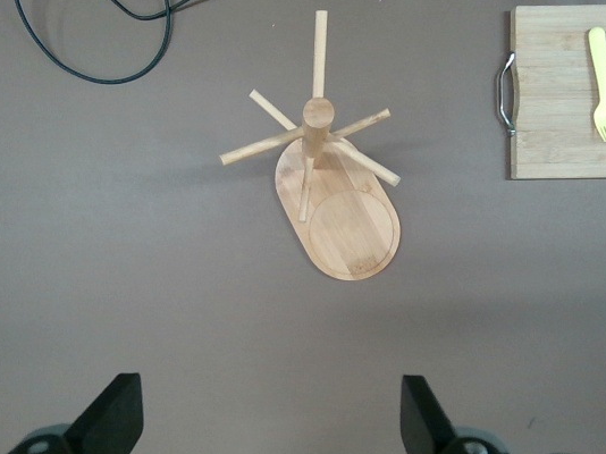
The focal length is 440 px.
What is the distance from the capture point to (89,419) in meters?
0.12

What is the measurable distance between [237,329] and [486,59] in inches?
20.67

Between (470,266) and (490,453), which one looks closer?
(490,453)

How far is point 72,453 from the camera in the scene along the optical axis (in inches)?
4.05

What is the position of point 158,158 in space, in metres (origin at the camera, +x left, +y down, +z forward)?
(0.206, -0.098, 0.625)

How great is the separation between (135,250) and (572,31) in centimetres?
68.6

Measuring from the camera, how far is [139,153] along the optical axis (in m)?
0.62

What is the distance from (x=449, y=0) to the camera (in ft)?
2.06

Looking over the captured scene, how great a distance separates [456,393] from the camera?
0.64 metres

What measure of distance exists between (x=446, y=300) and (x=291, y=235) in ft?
0.80

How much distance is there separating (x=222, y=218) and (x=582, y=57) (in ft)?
1.81

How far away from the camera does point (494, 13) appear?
62.8cm

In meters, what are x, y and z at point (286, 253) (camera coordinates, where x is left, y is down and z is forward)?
(0.024, 0.038, 0.631)

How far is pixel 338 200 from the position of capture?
62.0 cm

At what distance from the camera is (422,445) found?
0.12m

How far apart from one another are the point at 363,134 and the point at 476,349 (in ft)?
1.15

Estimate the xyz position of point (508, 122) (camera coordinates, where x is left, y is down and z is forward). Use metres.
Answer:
(-0.291, -0.149, 0.625)

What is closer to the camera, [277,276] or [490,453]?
[490,453]

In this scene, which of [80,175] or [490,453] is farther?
[80,175]

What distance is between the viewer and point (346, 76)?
24.70 inches

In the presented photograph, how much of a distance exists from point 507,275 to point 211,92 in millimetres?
500
